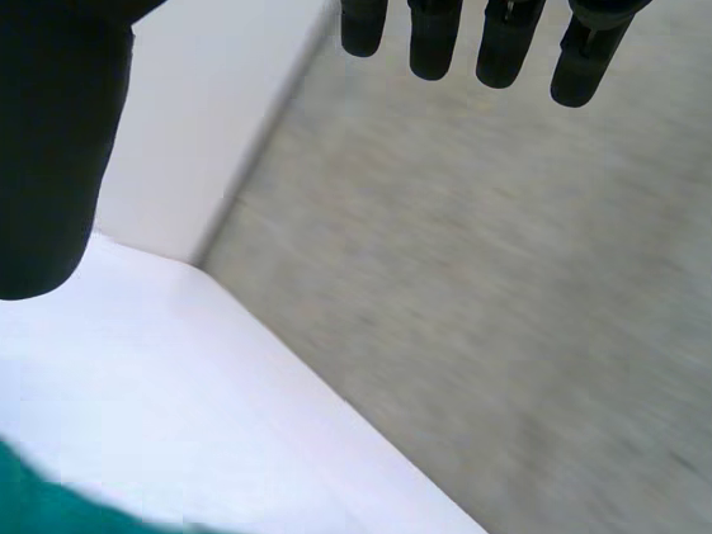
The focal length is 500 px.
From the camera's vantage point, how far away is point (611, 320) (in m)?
0.498

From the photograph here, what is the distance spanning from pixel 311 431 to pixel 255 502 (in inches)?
5.86

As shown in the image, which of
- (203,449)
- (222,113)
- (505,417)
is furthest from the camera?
(222,113)

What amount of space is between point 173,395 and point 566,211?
1.437ft

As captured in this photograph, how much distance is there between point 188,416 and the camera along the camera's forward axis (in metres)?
0.418

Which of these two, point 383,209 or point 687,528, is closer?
point 687,528

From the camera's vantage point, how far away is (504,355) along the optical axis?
0.548 meters

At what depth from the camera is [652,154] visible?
0.508 meters

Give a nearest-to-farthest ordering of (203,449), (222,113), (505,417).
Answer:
(203,449), (505,417), (222,113)

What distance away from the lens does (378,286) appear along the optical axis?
657 millimetres

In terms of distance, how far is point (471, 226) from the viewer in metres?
0.602

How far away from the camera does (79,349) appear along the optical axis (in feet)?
1.385

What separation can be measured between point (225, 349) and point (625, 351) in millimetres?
426

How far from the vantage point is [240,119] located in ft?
2.652

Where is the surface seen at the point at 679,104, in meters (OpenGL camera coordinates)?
(0.325, 0.163, -0.504)

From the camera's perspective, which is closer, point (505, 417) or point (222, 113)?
point (505, 417)

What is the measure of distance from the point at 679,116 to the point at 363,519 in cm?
48.9

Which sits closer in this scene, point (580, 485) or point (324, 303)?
point (580, 485)

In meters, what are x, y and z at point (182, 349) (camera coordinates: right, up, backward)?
(-0.185, -0.088, -0.528)

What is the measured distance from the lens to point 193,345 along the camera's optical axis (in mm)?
554

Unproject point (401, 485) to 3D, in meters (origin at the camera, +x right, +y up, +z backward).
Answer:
(0.046, -0.223, -0.517)

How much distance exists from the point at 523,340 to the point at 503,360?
3.1cm

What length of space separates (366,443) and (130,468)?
291mm
